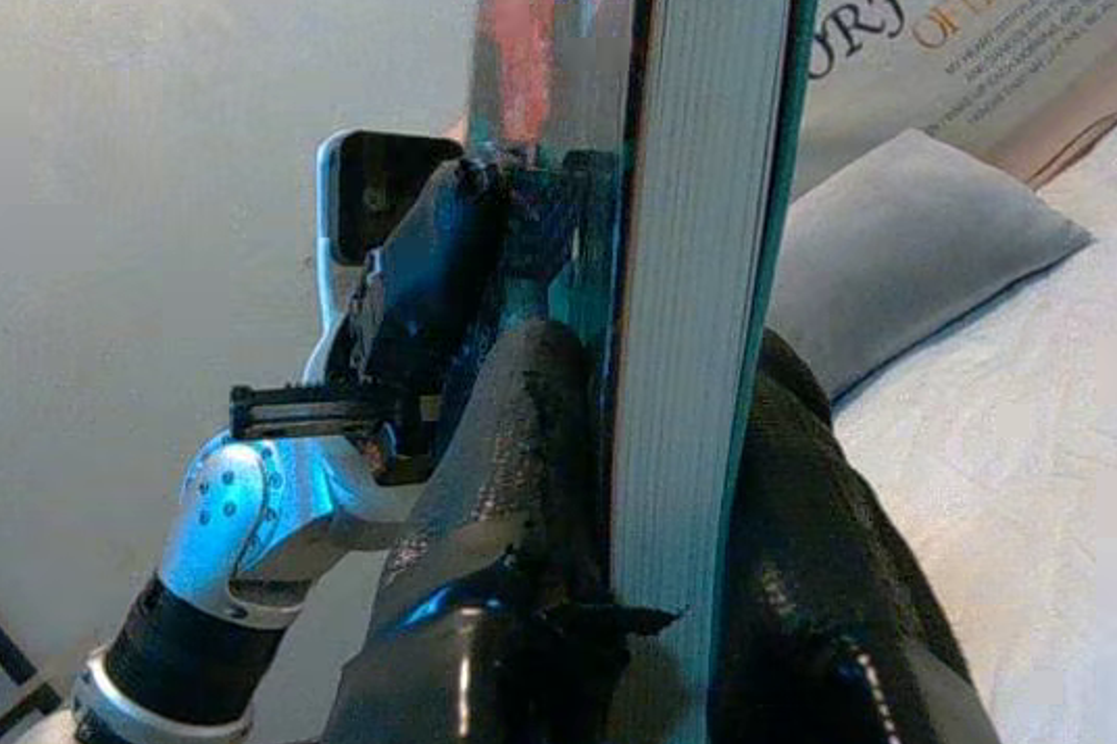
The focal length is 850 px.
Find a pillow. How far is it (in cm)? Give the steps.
Location: (907, 205)
Endpoints: (856, 160), (952, 319)
Span in the image = sqrt((952 - 856)**2 + (319 - 160)**2) = 186 px
Actual span ~ 17.6 cm
Distance = focal length * actual span / span in the image = 850 * 17.6 / 186 = 80.4 cm
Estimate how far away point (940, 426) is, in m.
0.655
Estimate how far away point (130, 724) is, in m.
0.297
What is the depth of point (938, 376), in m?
0.727
